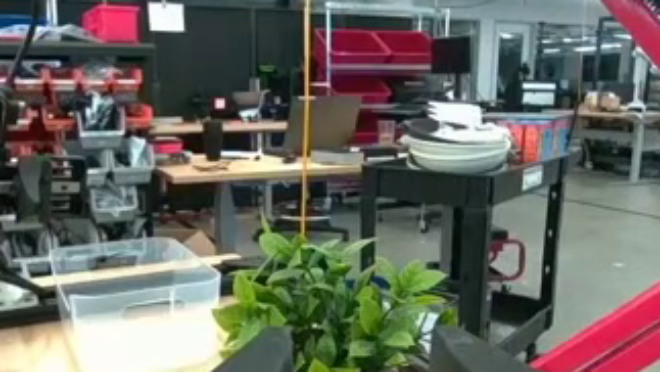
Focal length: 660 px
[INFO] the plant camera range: 39.9 centimeters.
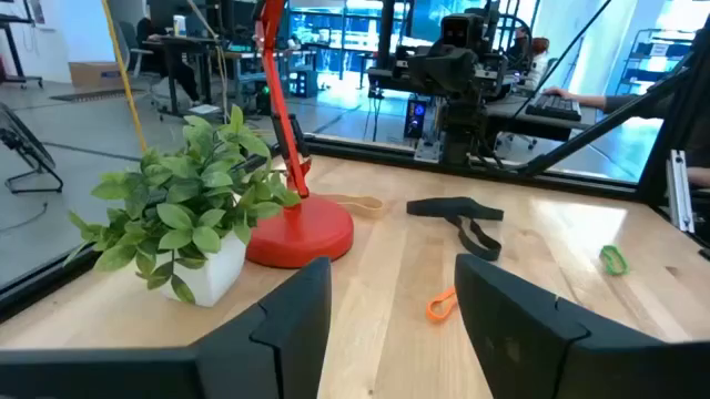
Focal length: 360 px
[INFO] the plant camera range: 25.6 centimeters.
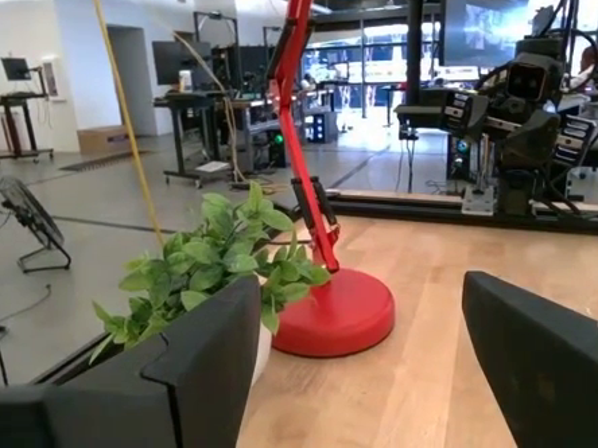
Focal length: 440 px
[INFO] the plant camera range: 29.1 centimeters.
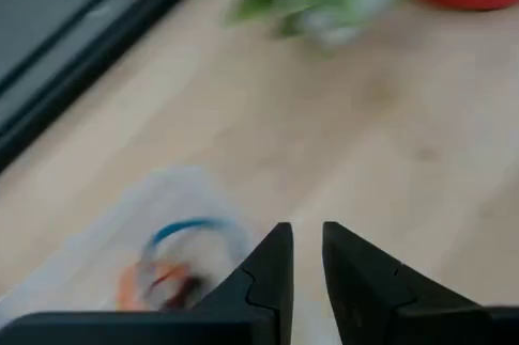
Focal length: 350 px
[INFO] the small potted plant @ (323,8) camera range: 18.6 centimeters.
